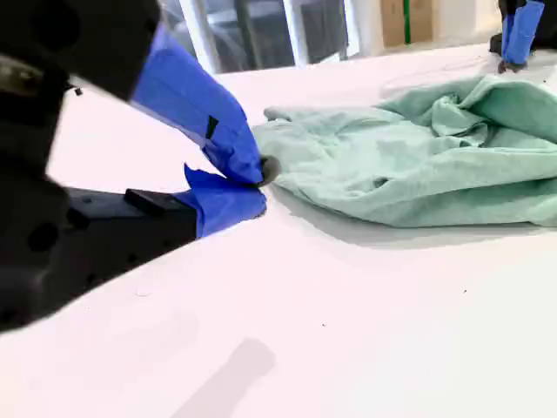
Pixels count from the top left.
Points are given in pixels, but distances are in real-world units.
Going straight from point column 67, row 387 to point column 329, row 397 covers 9.7 cm.
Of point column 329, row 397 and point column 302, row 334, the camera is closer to point column 329, row 397.
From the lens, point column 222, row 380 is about 12.8 cm away.
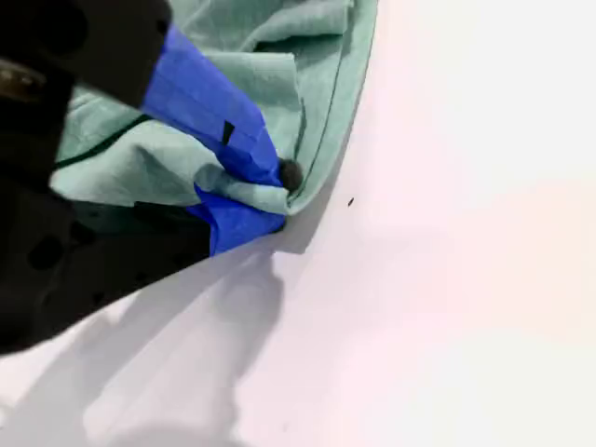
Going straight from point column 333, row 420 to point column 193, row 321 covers 6.0 cm.
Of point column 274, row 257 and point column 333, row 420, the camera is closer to point column 333, row 420.
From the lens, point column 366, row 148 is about 15.8 cm away.
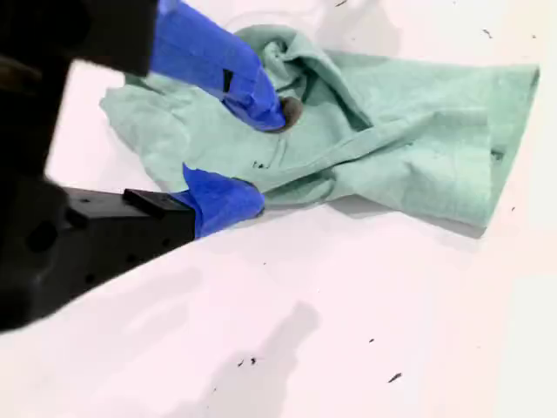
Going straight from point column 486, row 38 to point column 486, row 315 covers 18.8 cm.
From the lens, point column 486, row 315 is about 18.5 cm away.
